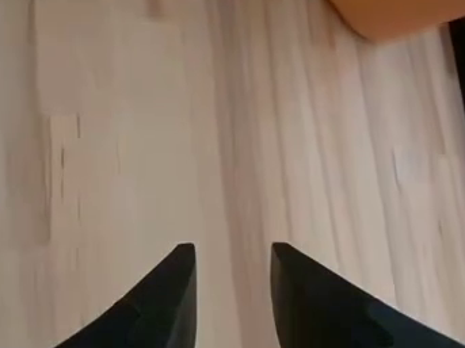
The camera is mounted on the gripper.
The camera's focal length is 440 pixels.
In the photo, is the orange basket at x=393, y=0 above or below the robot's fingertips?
Above
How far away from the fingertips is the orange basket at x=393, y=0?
About 28.6 centimeters
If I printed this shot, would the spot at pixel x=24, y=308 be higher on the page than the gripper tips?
No
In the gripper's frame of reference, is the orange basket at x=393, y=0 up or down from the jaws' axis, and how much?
6.9 centimeters up
